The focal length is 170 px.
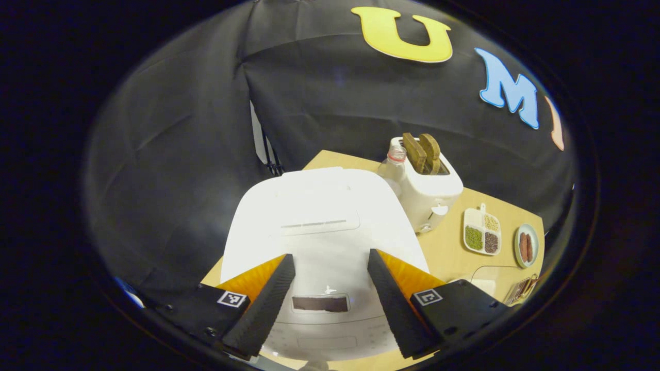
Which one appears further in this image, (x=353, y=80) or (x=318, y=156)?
(x=318, y=156)

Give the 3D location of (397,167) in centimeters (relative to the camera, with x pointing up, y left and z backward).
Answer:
(4.8, -13.8, -31.5)

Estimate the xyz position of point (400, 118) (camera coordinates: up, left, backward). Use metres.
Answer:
(0.284, -0.252, -0.503)

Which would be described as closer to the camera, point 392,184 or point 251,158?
point 392,184

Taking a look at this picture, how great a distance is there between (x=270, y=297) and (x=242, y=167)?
2.481 ft

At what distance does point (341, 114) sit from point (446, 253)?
637 mm

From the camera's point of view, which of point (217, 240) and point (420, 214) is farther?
point (217, 240)

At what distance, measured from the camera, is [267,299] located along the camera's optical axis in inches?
3.14

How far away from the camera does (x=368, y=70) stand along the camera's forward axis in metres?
0.41

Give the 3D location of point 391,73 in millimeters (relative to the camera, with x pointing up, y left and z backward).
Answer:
(433, -205, -392)

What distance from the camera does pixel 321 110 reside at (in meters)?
0.58

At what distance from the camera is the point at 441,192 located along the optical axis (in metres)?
0.29

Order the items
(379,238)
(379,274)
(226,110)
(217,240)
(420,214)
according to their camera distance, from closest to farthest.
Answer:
1. (379,274)
2. (379,238)
3. (420,214)
4. (226,110)
5. (217,240)

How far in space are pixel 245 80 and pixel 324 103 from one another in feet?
1.33

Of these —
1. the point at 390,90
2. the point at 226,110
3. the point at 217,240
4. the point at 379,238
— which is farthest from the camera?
the point at 217,240

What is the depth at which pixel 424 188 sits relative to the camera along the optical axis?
0.980 ft

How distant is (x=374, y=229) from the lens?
0.660 ft

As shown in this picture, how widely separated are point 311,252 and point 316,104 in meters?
0.60

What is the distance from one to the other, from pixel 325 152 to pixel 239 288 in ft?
2.22

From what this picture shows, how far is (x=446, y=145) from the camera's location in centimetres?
49.4

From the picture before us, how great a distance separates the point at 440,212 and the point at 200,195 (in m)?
0.87

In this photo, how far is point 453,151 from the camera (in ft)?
1.62

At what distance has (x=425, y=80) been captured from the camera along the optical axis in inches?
14.27
